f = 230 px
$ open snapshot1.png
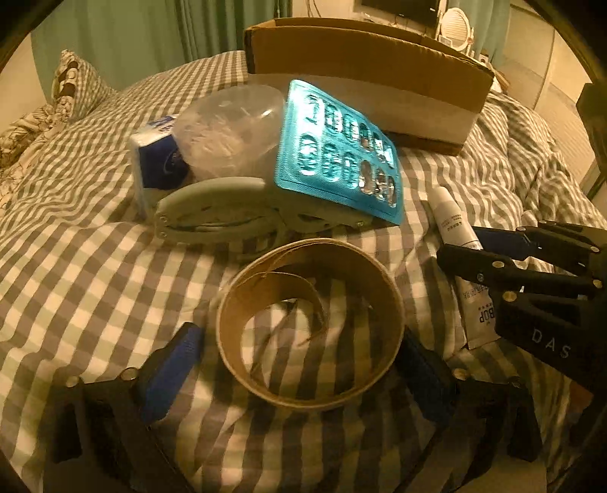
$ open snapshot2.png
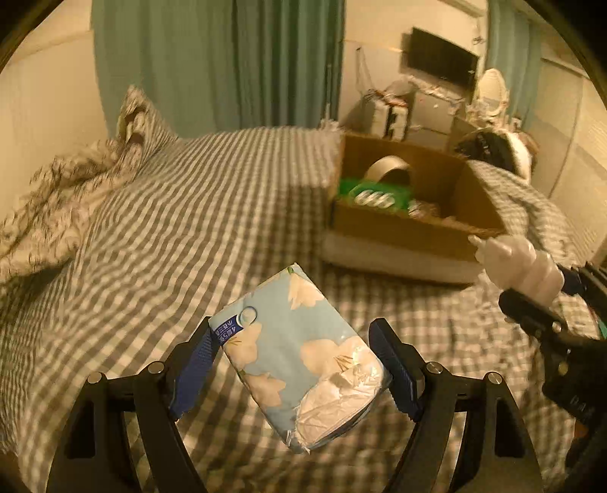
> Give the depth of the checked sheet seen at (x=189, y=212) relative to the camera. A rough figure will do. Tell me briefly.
It's roughly 0.34 m from the lens.
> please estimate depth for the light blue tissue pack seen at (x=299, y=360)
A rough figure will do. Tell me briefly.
0.09 m from the camera.
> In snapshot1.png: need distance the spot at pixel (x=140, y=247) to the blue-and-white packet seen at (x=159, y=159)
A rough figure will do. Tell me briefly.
Roughly 0.06 m.
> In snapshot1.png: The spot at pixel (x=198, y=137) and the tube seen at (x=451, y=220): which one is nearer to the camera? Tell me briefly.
The spot at pixel (x=198, y=137) is in front.
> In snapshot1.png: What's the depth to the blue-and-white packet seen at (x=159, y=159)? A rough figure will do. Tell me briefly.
0.11 m from the camera.
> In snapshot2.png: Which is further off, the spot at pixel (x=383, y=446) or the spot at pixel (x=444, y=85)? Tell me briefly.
The spot at pixel (x=444, y=85) is further away.
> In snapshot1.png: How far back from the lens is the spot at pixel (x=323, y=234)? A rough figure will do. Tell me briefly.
0.14 m, roughly.
